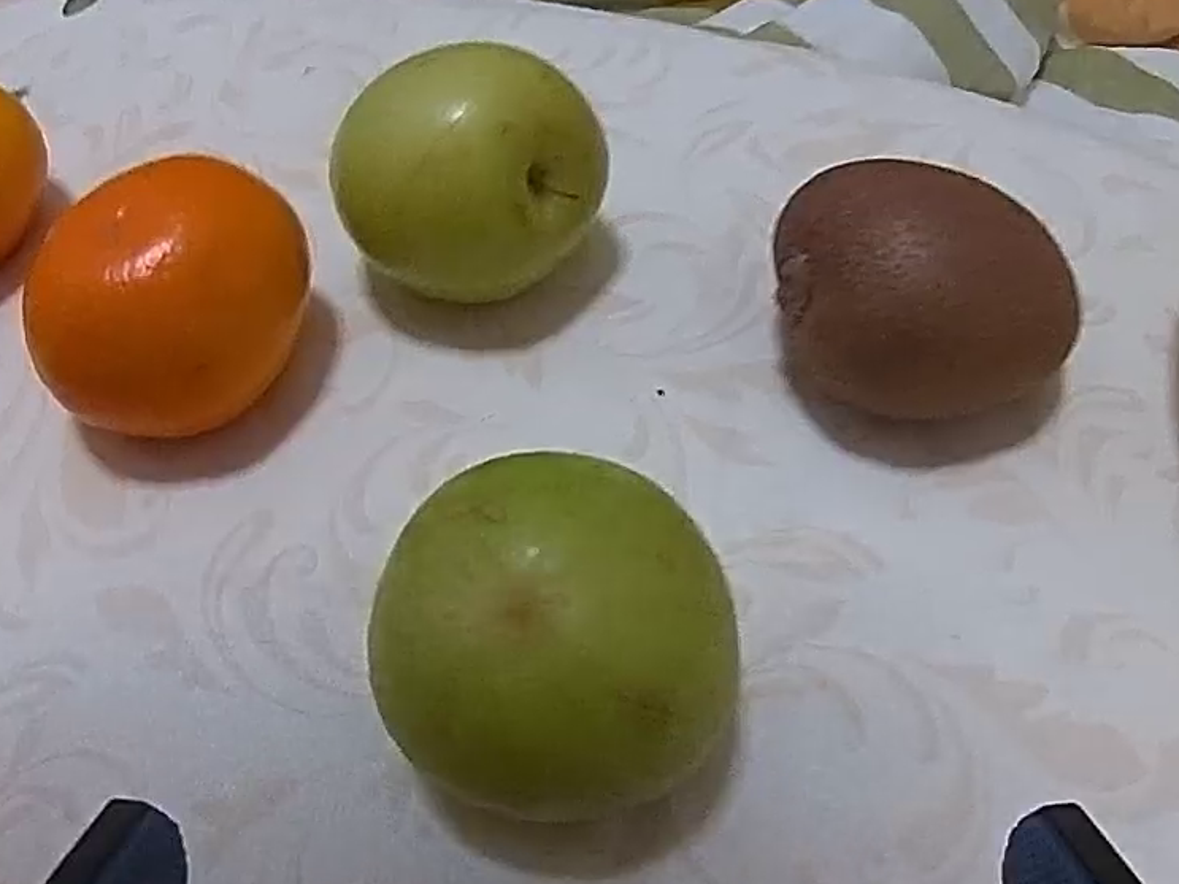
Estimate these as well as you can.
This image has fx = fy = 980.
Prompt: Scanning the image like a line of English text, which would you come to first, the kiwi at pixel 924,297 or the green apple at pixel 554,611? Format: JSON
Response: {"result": "the green apple"}

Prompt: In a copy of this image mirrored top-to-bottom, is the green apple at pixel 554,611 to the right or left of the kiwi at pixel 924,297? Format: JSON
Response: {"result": "left"}

